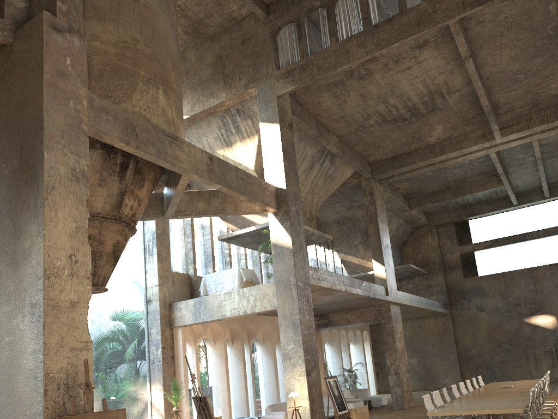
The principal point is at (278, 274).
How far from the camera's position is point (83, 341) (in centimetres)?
561

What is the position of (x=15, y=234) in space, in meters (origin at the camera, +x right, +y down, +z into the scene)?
(-3.16, -0.47, 5.74)

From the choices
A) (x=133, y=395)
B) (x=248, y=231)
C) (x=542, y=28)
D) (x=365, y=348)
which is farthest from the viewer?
(x=133, y=395)

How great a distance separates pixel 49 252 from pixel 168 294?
888 centimetres

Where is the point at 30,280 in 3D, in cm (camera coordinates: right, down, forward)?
(-284, 7, 547)

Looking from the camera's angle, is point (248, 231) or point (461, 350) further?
point (461, 350)

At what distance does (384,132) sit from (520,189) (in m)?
11.1

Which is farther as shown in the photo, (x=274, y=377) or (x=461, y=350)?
(x=461, y=350)

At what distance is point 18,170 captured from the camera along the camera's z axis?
5.88m

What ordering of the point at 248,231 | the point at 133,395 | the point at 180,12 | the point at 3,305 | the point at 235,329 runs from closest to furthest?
the point at 3,305, the point at 180,12, the point at 248,231, the point at 235,329, the point at 133,395

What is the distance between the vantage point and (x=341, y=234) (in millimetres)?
24563

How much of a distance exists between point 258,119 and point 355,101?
2.97 m

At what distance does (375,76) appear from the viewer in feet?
42.9

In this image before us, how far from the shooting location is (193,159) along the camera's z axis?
9.46 metres

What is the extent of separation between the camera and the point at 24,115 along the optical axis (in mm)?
5956

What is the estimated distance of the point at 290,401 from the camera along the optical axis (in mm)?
11262

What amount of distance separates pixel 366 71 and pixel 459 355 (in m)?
17.3

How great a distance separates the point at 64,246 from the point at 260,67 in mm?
9225

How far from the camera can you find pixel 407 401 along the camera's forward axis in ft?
57.0

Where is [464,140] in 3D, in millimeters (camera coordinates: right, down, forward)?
(6605, -4759, 17047)

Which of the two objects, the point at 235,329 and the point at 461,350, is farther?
the point at 461,350

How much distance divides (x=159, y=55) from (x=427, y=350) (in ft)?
69.5

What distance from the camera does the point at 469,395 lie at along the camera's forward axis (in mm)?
11549
